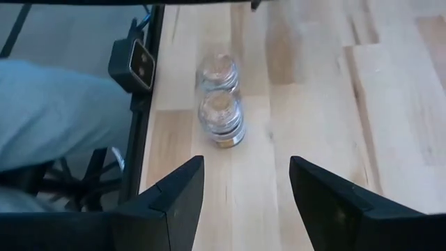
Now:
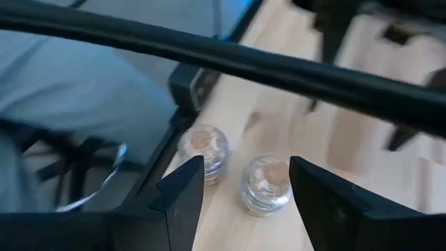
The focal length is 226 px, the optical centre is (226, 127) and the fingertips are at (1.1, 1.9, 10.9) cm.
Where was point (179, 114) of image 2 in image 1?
[135, 100]
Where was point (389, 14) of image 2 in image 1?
out of view
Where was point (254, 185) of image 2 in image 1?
[208, 118]
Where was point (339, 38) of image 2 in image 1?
out of view
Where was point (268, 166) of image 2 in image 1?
[212, 99]
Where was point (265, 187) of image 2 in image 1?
[217, 115]
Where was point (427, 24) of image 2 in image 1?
out of view
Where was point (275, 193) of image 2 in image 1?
[225, 115]
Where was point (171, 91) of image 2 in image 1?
[117, 81]
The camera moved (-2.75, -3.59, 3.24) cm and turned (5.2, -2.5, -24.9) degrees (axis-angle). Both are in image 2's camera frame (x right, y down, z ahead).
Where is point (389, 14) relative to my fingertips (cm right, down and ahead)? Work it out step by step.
In image 1: out of view, so can't triangulate
Depth ≈ 14.7 cm
Right of the camera = (x − centre x) × depth / focal length = (389 − 226) × 14.7 / 226 = 10.6 cm
Down from the camera = (y − centre y) × depth / focal length = (14 − 127) × 14.7 / 226 = -7.3 cm
Offset = (right, down, depth) − fingertips = (10.6, -7.3, 14.7) − (1.1, 1.9, 10.9) = (9.5, -9.2, 3.8) cm
Would the fingertips close on that exact spot? no
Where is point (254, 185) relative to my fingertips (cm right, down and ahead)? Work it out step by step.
In image 1: (208, 118)
Lens distortion: small
Without the rotation = (208, 118) rotated by (-5.2, 2.5, 24.9) degrees = (219, 133)
Disparity in y = 133 − 185 = -52 px
Pixels from centre = 133 − 127 = 6 px
Depth = (focal length × move down − pixels from centre × move ahead) / disparity = (226 × (-3.59) − 6 × 3.24) / (-52) = (-811.34 − 19.44) / (-52) = -830.78 / (-52) = 16.0 cm
Right of the camera = (x − centre x) × depth / focal length = (254 − 226) × 16.0 / 226 = 2.0 cm
Down from the camera = (y − centre y) × depth / focal length = (185 − 127) × 16.0 / 226 = 4.1 cm
Offset = (right, down, depth) − fingertips = (2.0, 4.1, 16.0) − (1.1, 1.9, 10.9) = (0.9, 2.2, 5.1) cm
Would the fingertips close on that exact spot? no
